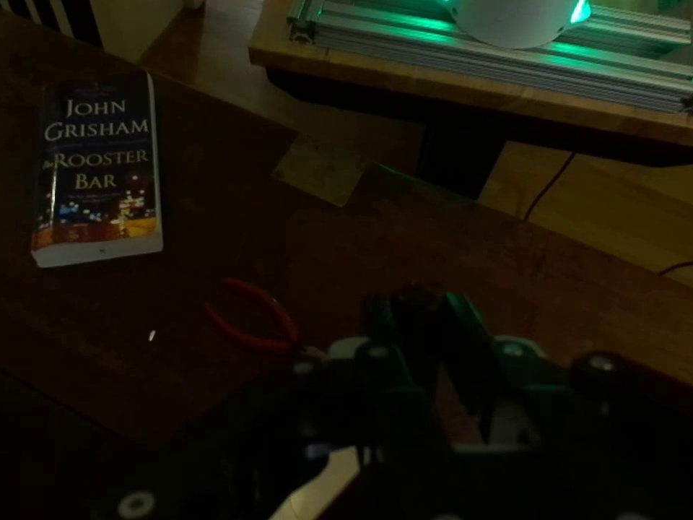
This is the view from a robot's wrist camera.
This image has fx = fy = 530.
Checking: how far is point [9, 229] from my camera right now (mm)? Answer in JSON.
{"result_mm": 465}
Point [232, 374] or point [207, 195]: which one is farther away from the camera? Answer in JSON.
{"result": "point [207, 195]"}
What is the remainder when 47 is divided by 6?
The remainder is 5.
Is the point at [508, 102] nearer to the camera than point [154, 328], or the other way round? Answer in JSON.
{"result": "point [154, 328]"}
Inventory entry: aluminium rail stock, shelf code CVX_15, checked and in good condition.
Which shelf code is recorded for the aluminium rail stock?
CVX_15
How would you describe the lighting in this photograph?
The lighting is dim, with a green glow near the top of the image.
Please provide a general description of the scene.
A dimly lit dark wooden surface holds a paperback book and a tool with red handles, partly hidden behind a dark gripper in the foreground. Beyond it stands another table with a light wooden top, bearing metal rails and a white object with a green glow. A wooden floor is visible between and beneath the furniture.
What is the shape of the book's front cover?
The front cover is rectangular.
